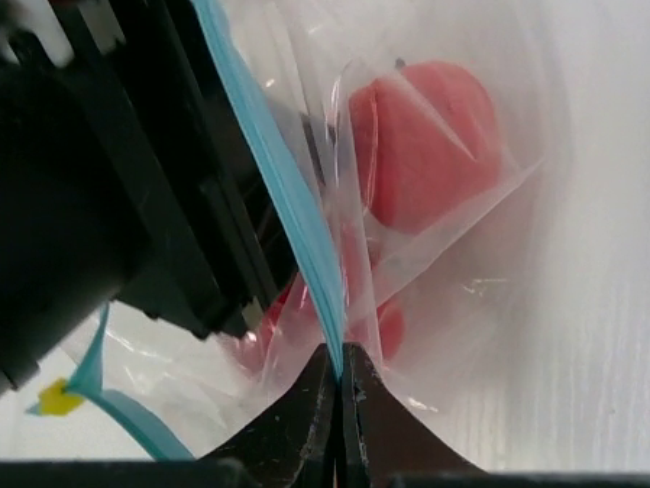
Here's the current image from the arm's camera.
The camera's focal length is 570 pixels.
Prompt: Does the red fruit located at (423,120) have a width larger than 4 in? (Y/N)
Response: N

